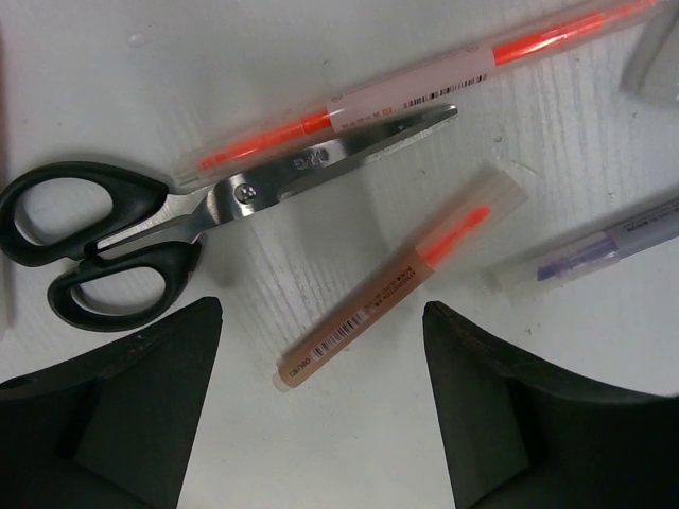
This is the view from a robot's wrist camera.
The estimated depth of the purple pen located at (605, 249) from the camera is 14.0 centimetres.
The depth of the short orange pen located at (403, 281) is 14.5 centimetres.
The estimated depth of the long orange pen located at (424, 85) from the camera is 12.0 centimetres.
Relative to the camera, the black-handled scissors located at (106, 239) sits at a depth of 14.2 centimetres.
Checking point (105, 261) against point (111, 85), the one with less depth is point (111, 85).
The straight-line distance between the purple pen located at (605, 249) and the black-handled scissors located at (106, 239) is 17.1 centimetres.
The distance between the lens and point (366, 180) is 13.8 centimetres.
